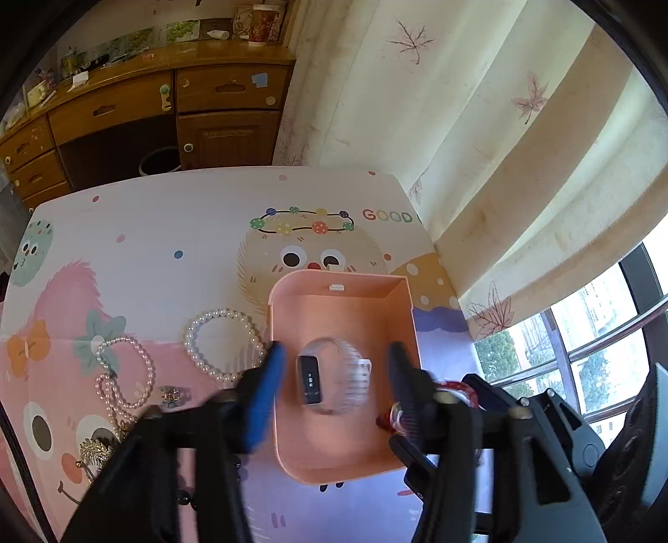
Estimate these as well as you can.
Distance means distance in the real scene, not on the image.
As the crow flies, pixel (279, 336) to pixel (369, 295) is 10.5 cm.
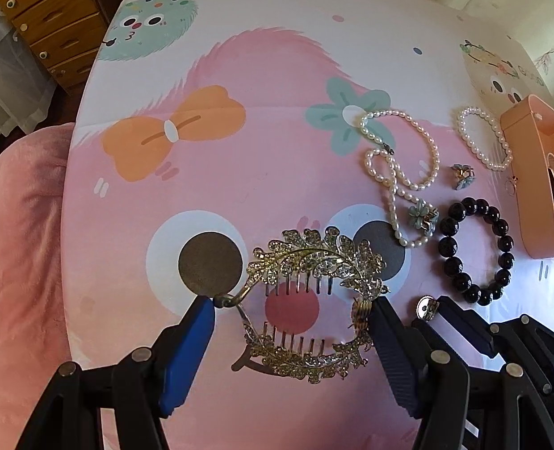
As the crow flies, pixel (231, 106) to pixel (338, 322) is 17.0 cm.
